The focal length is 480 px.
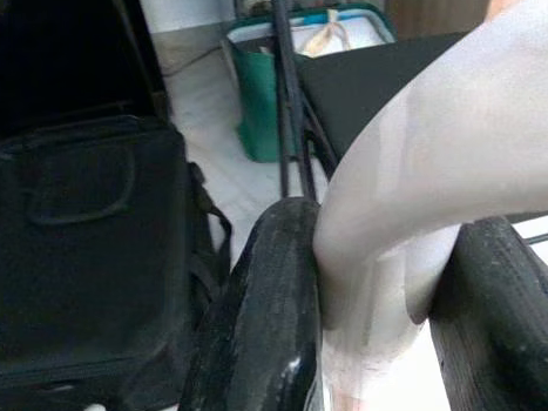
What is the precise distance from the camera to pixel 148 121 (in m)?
0.916

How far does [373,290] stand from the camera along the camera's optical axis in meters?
0.069

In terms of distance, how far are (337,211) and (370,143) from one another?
11mm

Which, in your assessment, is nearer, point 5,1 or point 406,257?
point 406,257

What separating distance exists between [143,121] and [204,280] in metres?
0.354

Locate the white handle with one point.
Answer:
[479, 162]

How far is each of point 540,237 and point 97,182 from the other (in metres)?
0.750

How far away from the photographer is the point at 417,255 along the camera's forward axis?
64 millimetres

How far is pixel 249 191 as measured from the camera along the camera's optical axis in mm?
1133

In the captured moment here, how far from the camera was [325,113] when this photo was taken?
62.7 cm

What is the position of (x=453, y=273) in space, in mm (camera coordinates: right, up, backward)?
(26, -10, -67)

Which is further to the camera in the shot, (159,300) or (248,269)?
(159,300)

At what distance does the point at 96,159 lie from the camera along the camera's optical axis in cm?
87.7

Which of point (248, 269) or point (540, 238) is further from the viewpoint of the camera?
point (540, 238)

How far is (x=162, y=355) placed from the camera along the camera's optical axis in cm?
62.6

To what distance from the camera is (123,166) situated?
33.87 inches

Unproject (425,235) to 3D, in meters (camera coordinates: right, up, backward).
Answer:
(0.020, -0.004, -0.060)

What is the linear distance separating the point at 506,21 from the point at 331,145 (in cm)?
52.7
